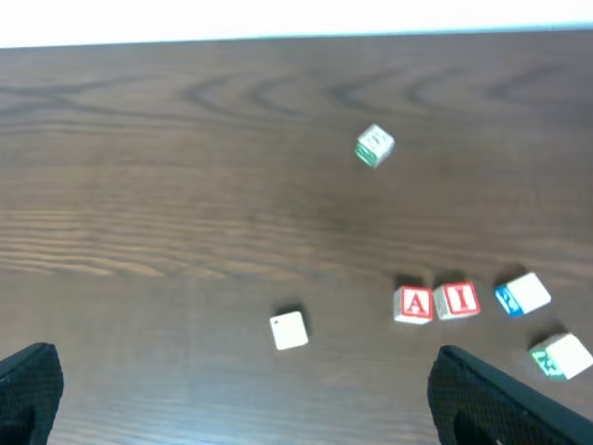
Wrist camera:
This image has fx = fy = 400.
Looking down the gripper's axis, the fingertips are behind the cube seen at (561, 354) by 20.6 centimetres.
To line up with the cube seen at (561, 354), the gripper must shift right.
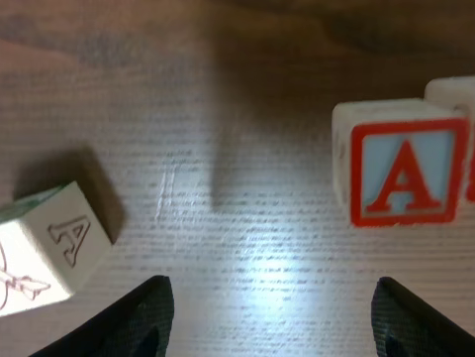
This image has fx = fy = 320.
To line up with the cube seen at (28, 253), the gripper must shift left.
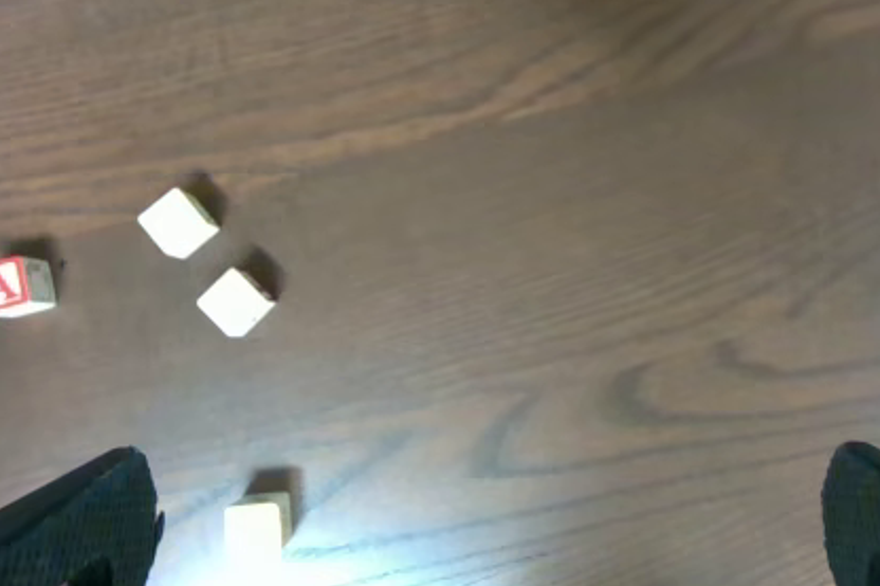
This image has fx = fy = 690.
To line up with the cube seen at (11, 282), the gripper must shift left.
